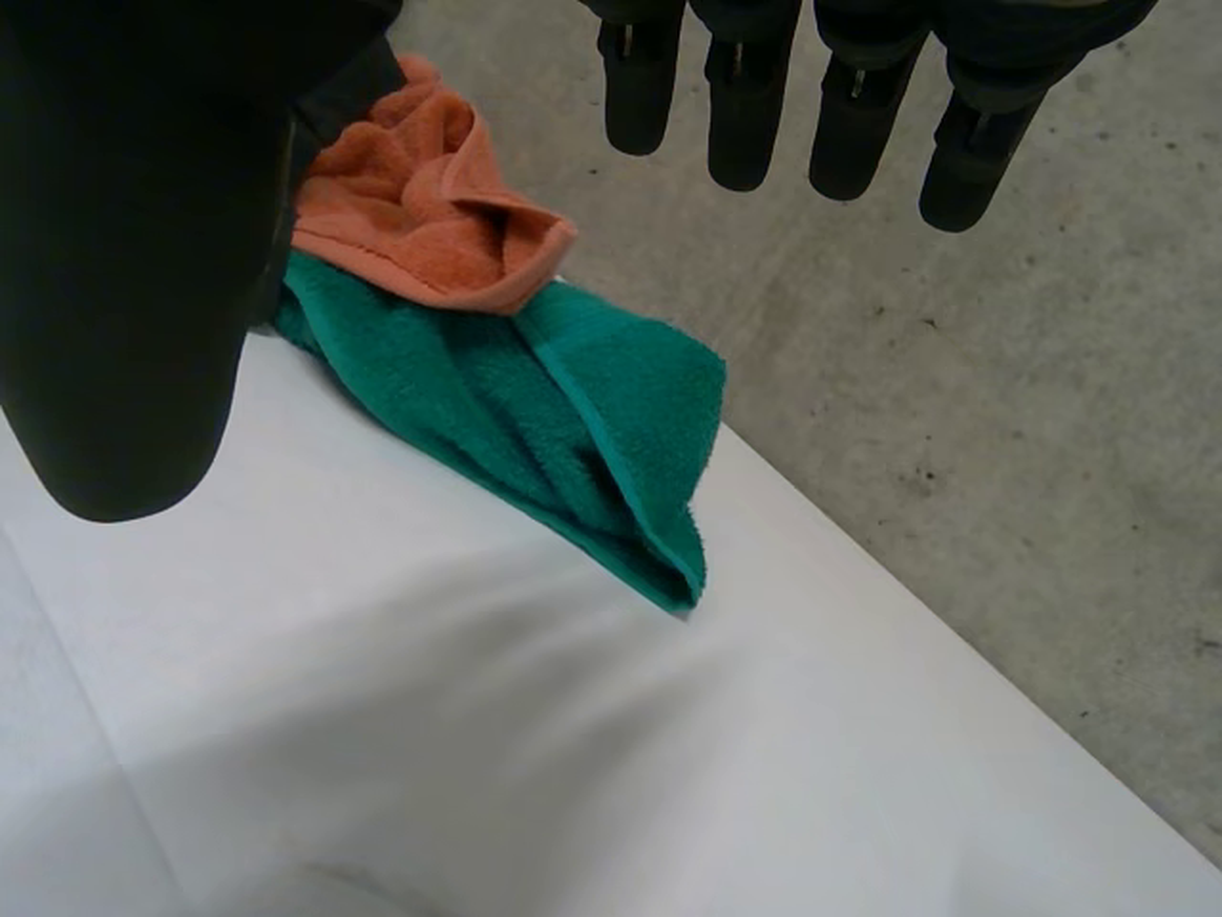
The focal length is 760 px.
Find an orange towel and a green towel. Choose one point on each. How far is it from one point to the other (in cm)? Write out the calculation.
Orange towel: pixel (405, 201), depth ≈ 41.3 cm
Green towel: pixel (575, 405), depth ≈ 31.3 cm
Gap in the image plane ≈ 15.4 cm
Depth gap = 41.3 − 31.3 = 10.0 cm
Straight-line distance = √(gap in the image plane² + depth gap²) = √(15.4² + 10.0²) = 18.4 cm
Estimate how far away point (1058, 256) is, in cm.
53.1
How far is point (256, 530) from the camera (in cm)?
22.6
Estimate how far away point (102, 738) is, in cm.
15.6
